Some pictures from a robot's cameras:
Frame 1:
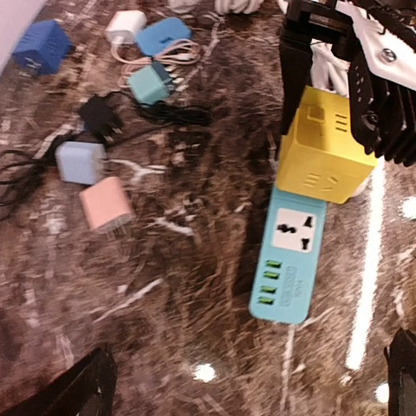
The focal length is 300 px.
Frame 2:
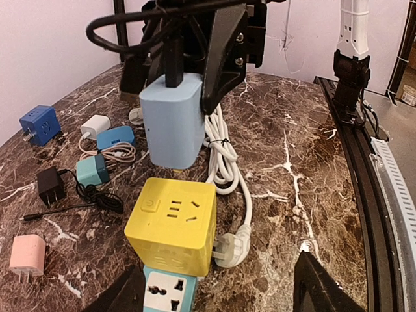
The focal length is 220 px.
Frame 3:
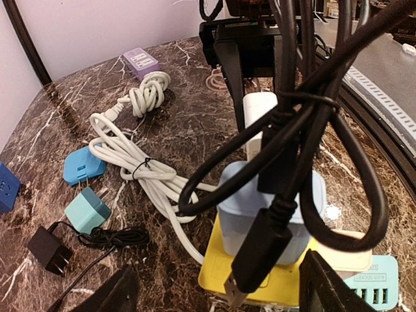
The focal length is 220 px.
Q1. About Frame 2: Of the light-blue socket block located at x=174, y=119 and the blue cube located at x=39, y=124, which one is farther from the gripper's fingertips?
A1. The blue cube.

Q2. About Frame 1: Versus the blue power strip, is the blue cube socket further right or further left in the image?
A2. Left.

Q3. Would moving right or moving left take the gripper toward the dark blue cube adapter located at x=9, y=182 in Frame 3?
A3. Left.

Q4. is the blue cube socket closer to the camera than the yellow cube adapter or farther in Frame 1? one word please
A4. Farther.

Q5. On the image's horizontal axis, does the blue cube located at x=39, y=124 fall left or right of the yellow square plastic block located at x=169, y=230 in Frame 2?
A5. Left.

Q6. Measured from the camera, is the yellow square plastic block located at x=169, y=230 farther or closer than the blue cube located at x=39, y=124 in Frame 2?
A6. Closer.

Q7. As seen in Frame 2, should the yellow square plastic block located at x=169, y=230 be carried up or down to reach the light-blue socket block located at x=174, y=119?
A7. Up.

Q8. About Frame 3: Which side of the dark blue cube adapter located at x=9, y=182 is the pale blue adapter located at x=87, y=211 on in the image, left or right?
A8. Right.

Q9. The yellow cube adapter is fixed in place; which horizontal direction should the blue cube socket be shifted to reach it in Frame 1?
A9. Right.

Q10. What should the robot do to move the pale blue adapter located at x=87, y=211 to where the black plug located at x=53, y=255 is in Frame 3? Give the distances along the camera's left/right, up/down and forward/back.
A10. 3.4 cm to the left, then 4.5 cm down, then 3.2 cm back.

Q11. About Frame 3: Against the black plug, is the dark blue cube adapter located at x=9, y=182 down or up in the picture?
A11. Up.

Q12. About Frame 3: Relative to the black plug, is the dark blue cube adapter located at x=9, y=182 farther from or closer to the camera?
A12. Farther.

